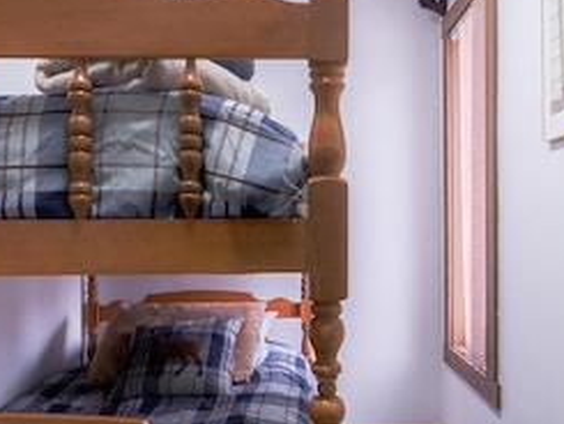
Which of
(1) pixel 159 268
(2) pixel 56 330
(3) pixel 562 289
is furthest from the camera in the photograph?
(2) pixel 56 330

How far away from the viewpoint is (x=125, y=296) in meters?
3.21

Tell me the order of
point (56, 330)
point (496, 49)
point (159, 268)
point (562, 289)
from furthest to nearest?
point (56, 330)
point (496, 49)
point (562, 289)
point (159, 268)

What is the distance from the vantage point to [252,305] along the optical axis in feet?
9.06

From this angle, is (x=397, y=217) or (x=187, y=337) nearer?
(x=187, y=337)

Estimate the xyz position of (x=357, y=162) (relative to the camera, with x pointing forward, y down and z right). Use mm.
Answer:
(3158, -233, 390)

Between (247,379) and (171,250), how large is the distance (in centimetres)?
154

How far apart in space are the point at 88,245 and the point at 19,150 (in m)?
0.17

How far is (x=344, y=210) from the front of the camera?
0.88 m

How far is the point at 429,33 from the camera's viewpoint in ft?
10.5

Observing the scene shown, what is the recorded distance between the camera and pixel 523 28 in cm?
197

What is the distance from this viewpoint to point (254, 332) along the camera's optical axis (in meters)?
2.51

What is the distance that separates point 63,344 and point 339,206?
232 centimetres

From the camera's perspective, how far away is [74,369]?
267 centimetres

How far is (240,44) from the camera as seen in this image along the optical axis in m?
0.88

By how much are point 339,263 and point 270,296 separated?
230 cm

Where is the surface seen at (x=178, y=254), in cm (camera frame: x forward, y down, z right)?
(87, 6, -14)

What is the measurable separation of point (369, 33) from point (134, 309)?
1.75m

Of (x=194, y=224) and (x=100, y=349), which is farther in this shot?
(x=100, y=349)

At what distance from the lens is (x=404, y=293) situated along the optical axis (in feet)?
10.2

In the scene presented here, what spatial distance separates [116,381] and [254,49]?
5.71 feet

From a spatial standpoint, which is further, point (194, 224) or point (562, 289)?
point (562, 289)

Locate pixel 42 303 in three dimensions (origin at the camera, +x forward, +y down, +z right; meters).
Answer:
(2.66, 0.39, -0.97)
